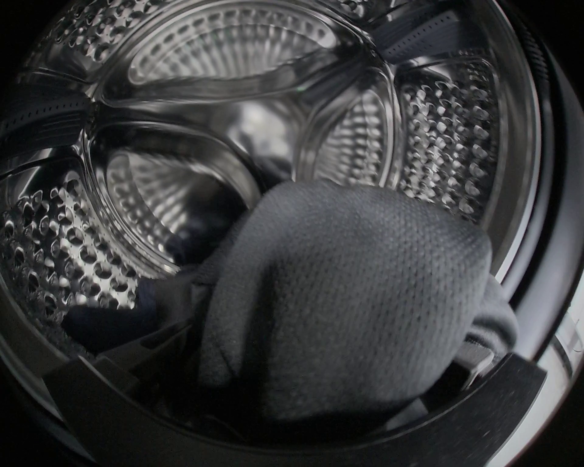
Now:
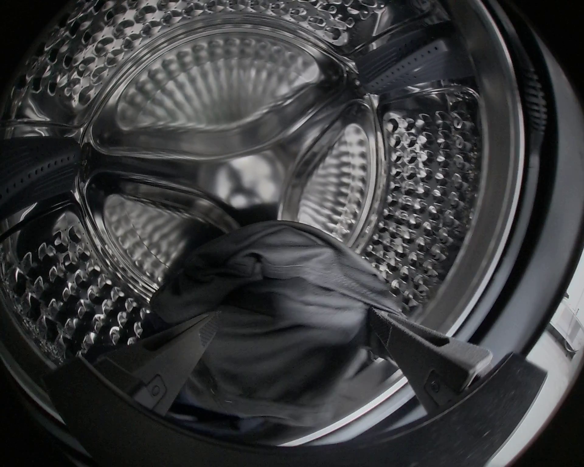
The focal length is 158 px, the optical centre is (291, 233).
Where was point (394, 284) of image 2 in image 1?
hidden
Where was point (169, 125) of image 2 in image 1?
[184, 74]
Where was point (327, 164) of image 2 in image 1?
[342, 125]
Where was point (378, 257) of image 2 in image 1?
hidden
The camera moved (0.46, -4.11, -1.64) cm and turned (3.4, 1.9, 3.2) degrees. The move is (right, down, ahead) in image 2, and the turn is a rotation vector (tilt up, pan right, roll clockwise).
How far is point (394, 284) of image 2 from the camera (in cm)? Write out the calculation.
Match in image 1: hidden, so can't triangulate
Estimated depth ~ 21.3 cm
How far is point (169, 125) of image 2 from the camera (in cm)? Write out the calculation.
Match in image 1: (184, 74)
Lens distortion: too large to triangulate
Estimated depth ~ 12.5 cm
